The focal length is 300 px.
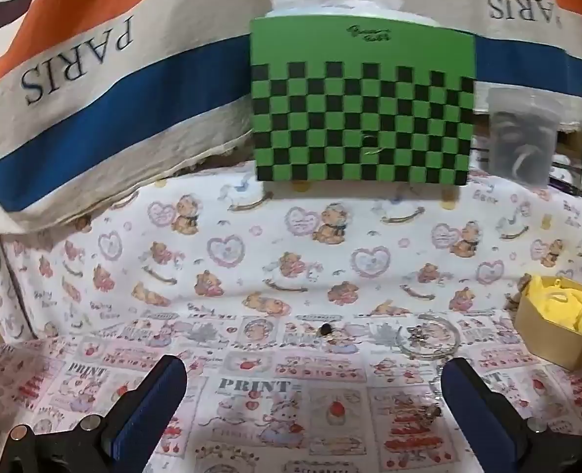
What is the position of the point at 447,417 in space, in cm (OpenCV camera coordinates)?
(10.9, 12.4, 16.1)

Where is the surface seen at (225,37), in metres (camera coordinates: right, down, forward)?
(-0.063, -0.186, 0.232)

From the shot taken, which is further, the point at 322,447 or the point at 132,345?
the point at 132,345

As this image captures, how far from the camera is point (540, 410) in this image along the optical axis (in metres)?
0.140

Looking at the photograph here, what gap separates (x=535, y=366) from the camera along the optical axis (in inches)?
7.29

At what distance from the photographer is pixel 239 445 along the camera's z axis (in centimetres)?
15.3

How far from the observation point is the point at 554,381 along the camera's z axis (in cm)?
16.1

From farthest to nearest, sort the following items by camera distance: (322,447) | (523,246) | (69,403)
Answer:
(523,246)
(69,403)
(322,447)

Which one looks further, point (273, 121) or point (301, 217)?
point (301, 217)

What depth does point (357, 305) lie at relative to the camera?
293 mm

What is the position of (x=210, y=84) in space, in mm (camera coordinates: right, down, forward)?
(-75, -142, 249)

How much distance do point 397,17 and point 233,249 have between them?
0.260 metres

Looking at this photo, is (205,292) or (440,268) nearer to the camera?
(440,268)

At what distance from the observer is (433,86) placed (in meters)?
0.190

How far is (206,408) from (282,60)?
25.3 centimetres

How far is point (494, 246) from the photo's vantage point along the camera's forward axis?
0.253 meters

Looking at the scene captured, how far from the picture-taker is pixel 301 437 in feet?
0.520

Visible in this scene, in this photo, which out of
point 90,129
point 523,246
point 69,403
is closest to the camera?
point 69,403

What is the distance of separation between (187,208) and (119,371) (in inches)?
6.38

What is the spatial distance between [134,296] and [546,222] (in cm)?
46.1

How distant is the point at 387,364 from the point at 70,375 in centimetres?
29.9

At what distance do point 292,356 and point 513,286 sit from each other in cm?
25.4

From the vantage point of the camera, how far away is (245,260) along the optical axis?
0.274 metres
